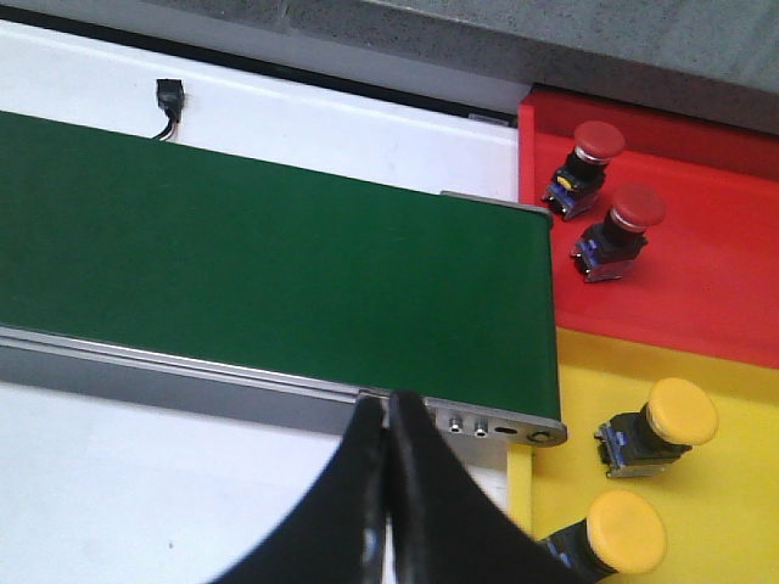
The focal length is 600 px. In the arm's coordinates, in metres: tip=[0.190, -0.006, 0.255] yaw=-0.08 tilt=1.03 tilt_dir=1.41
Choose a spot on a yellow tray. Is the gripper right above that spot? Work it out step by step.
Yellow tray: at (715, 499)
Spot straight below the gripper: below the picture
Gap right in the picture ≈ 0.228 m
Gap up in the picture ≈ 0.076 m
Picture right, in the arm's axes = (cos(yaw), sin(yaw)) = (cos(-0.08), sin(-0.08)) = (0.997, -0.080)
Picture up, in the arm's axes = (-sin(yaw), cos(yaw)) = (0.080, 0.997)
Move = gap right × picture right + gap up × picture up = 0.228 × (0.997, -0.080) + 0.076 × (0.080, 0.997) = (0.233, 0.058) m
Goal = tip + move = (0.190, -0.006) + (0.233, 0.058) = (0.423, 0.052) m
Distance to move = √(0.233² + 0.058²) = 0.240 m
Lined up (within 0.02 m)? 0.240 ≥ 0.02, so no
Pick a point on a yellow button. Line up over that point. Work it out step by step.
Yellow button: at (626, 532)
Spot straight below the gripper: below the picture
Gap right in the picture ≈ 0.128 m
Gap up in the picture ≈ 0.033 m
Picture right, in the arm's axes = (cos(yaw), sin(yaw)) = (cos(-0.08), sin(-0.08)) = (0.997, -0.080)
Picture up, in the arm's axes = (-sin(yaw), cos(yaw)) = (0.080, 0.997)
Move = gap right × picture right + gap up × picture up = 0.128 × (0.997, -0.080) + 0.033 × (0.080, 0.997) = (0.130, 0.023) m
Goal = tip + move = (0.190, -0.006) + (0.130, 0.023) = (0.320, 0.017) m
Distance to move = √(0.130² + 0.023²) = 0.132 m
Already lined up (within 0.02 m)? 0.132 ≥ 0.02, so no
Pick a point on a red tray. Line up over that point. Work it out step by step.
Red tray: at (699, 292)
Spot straight below the gripper: below the picture
Gap right in the picture ≈ 0.267 m
Gap up in the picture ≈ 0.234 m
Picture right, in the arm's axes = (cos(yaw), sin(yaw)) = (cos(-0.08), sin(-0.08)) = (0.997, -0.080)
Picture up, in the arm's axes = (-sin(yaw), cos(yaw)) = (0.080, 0.997)
Move = gap right × picture right + gap up × picture up = 0.267 × (0.997, -0.080) + 0.234 × (0.080, 0.997) = (0.285, 0.212) m
Goal = tip + move = (0.190, -0.006) + (0.285, 0.212) = (0.475, 0.206) m
Distance to move = √(0.285² + 0.212²) = 0.355 m
Already lined up (within 0.02 m)? 0.355 ≥ 0.02, so no
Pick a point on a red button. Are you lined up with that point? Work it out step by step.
Red button: at (599, 139)
Spot straight below the gripper: below the picture
Gap right in the picture ≈ 0.173 m
Gap up in the picture ≈ 0.308 m
Picture right, in the arm's axes = (cos(yaw), sin(yaw)) = (cos(-0.08), sin(-0.08)) = (0.997, -0.080)
Picture up, in the arm's axes = (-sin(yaw), cos(yaw)) = (0.080, 0.997)
Move = gap right × picture right + gap up × picture up = 0.173 × (0.997, -0.080) + 0.308 × (0.080, 0.997) = (0.197, 0.293) m
Goal = tip + move = (0.190, -0.006) + (0.197, 0.293) = (0.387, 0.287) m
Distance to move = √(0.197² + 0.293²) = 0.353 m
Lined up (within 0.02 m)? 0.353 ≥ 0.02, so no
